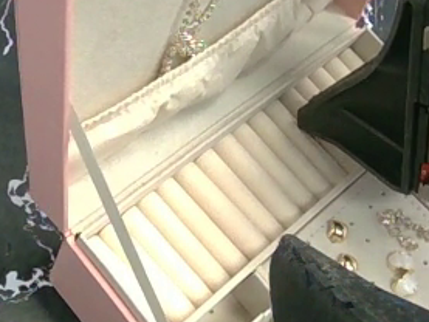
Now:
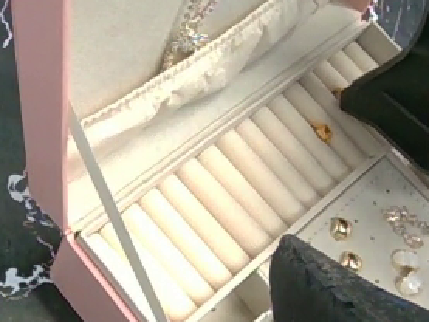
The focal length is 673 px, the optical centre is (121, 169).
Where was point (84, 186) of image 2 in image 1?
[84, 188]
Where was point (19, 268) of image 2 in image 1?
[19, 271]
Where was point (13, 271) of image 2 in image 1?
[13, 274]
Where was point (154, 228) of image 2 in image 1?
[152, 230]
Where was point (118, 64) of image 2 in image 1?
[118, 68]
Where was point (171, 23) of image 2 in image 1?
[169, 29]
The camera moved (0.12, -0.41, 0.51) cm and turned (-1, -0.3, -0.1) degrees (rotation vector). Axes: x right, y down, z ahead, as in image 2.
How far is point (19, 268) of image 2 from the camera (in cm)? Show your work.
In image 1: (19, 271)
Lens distortion: small
Without the rotation = (19, 271) rotated by (1, 0.3, 0.1) degrees = (23, 259)
Disparity in y = 259 − 268 = -9 px, too small to triangulate
Estimated depth ≈ 37.7 cm
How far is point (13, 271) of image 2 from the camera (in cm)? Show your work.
In image 1: (13, 274)
Lens distortion: small
Without the rotation = (13, 274) rotated by (1, 0.3, 0.1) degrees = (17, 262)
Disparity in y = 262 − 271 = -9 px, too small to triangulate
Estimated depth ≈ 37.6 cm
